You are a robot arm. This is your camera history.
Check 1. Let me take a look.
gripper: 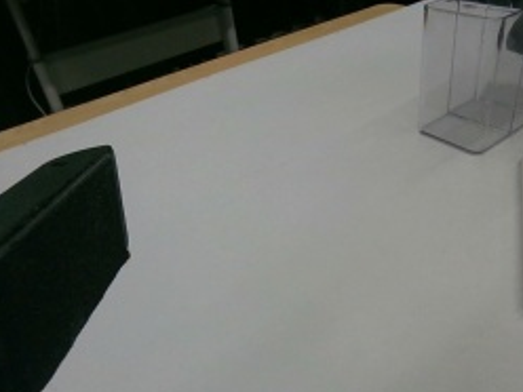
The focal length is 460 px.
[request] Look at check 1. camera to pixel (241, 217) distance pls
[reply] Looks like 31.8 cm.
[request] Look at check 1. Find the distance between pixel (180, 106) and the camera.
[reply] The depth is 48.3 cm.
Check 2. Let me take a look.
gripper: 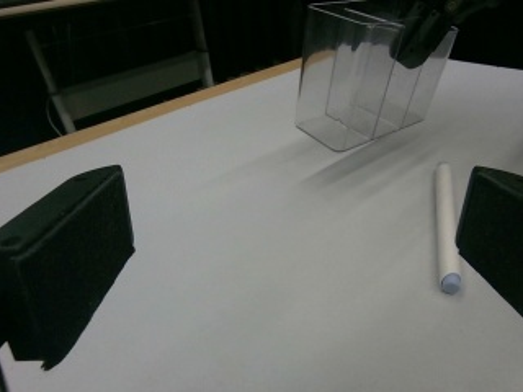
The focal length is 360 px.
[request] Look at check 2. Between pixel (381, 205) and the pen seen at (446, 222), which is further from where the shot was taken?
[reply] Pixel (381, 205), it's more distant.
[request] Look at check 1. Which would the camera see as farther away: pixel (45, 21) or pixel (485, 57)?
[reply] The farther one is pixel (45, 21).
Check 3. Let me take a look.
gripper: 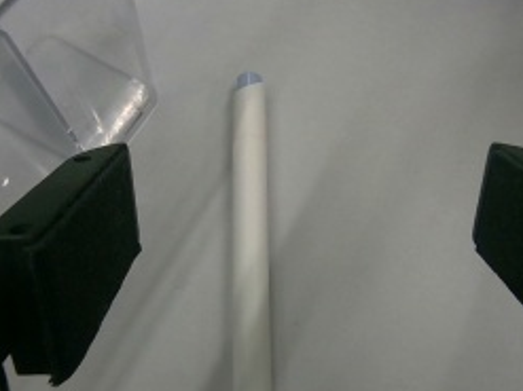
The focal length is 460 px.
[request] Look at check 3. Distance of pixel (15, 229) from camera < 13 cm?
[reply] yes
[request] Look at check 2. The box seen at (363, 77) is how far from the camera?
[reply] That's 25.3 cm.
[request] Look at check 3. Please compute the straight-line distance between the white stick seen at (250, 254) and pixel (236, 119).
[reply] roughly 5.4 cm
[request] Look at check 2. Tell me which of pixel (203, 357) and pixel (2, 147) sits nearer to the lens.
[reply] Looks like pixel (203, 357).
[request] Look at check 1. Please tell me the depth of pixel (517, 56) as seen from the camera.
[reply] Estimated at 30.3 cm.
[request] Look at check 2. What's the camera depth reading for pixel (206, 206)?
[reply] Approximately 32.5 cm.
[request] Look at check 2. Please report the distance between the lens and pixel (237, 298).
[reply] It's roughly 23.6 cm from the lens.
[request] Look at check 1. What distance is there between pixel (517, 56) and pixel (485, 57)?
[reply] The distance is about 3.3 cm.
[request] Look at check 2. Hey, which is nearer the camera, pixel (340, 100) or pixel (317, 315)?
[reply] Going with pixel (317, 315).
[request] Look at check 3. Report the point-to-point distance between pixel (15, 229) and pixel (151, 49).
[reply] 14.3 cm or so.
